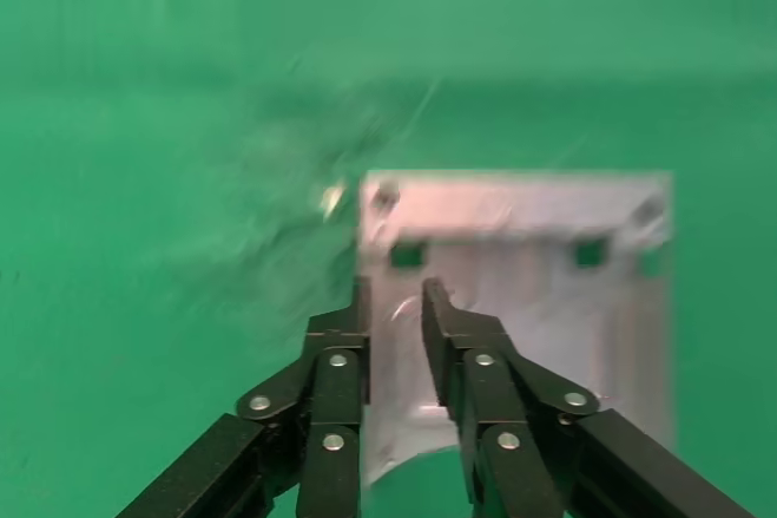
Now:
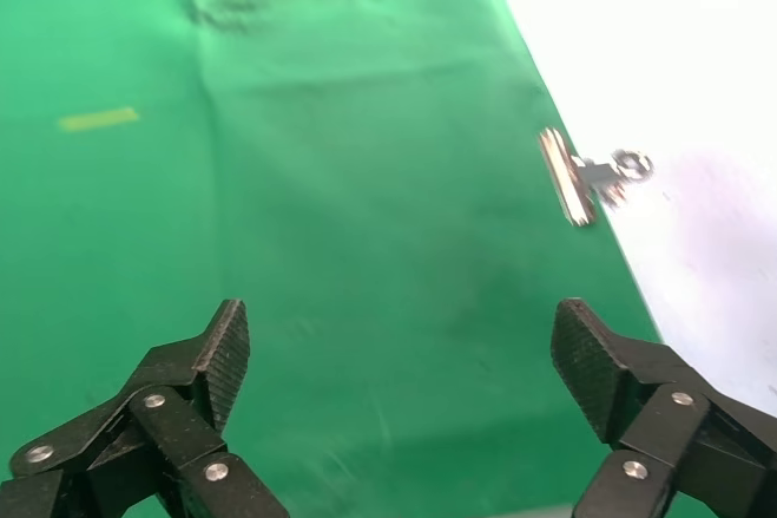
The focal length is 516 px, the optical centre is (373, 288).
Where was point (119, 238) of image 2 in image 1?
out of view
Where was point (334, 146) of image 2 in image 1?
out of view
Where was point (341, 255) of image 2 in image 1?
out of view
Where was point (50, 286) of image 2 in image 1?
out of view
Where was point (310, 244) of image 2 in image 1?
out of view
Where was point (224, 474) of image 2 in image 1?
on the gripper
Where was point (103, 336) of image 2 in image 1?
out of view
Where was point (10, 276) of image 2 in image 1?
out of view
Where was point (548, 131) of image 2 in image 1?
out of view
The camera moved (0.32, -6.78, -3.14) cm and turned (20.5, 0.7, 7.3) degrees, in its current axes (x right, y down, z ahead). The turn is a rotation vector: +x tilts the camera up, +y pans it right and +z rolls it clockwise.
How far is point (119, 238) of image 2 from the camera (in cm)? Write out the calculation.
Match in image 1: out of view, so can't triangulate
Estimated depth ≈ 29.7 cm
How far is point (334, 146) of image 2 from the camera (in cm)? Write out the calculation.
Match in image 1: out of view, so can't triangulate
Estimated depth ≈ 33.0 cm
